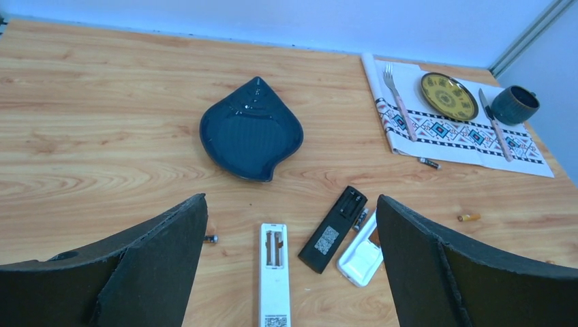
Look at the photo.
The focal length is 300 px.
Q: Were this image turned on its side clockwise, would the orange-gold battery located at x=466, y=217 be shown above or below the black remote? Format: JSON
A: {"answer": "below"}
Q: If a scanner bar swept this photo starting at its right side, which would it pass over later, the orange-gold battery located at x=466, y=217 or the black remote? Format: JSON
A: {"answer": "the black remote"}
